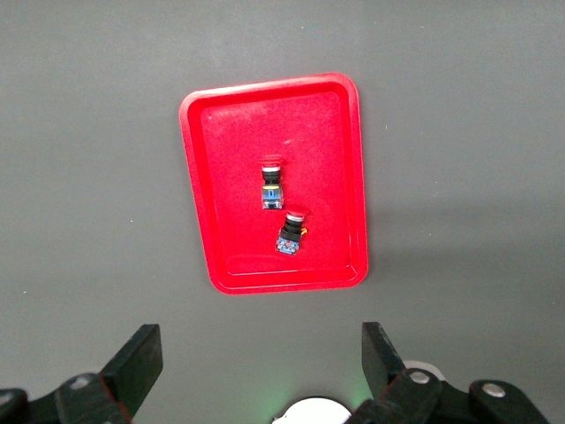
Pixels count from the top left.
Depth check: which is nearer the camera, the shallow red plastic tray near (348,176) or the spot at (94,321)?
The shallow red plastic tray near (348,176).
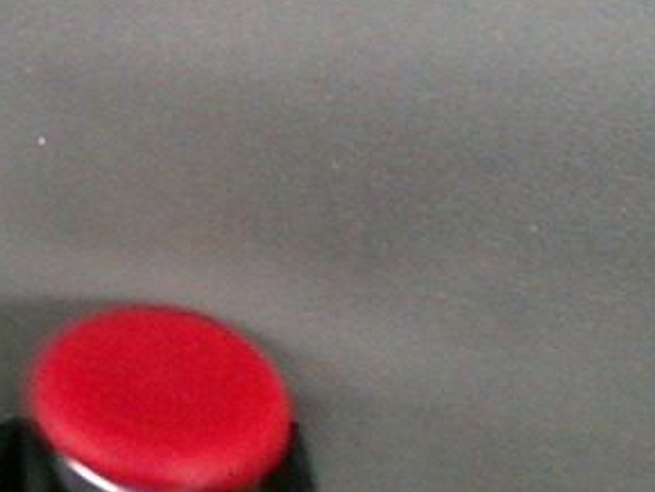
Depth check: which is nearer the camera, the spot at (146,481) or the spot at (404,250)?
The spot at (146,481).
